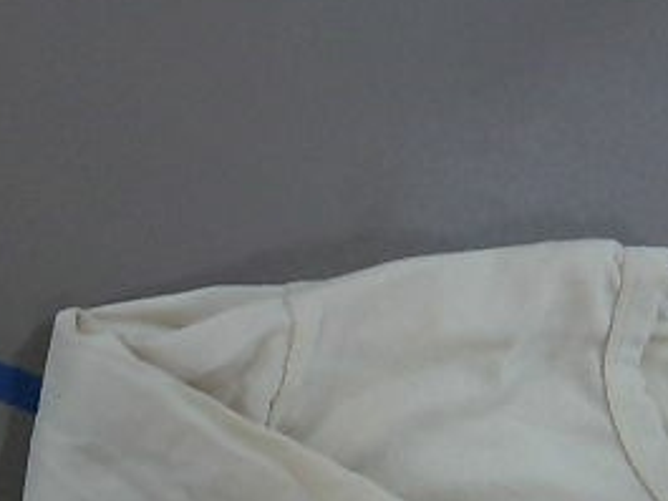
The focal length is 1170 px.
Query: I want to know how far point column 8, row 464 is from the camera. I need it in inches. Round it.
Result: ~12 in
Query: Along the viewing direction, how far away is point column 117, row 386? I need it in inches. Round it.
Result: ~12 in
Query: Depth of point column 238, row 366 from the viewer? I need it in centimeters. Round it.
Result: ~33 cm
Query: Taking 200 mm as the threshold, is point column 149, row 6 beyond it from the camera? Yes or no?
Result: Yes
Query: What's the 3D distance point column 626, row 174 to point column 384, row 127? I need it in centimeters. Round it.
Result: ~9 cm
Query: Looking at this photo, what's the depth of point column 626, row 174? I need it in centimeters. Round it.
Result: ~41 cm
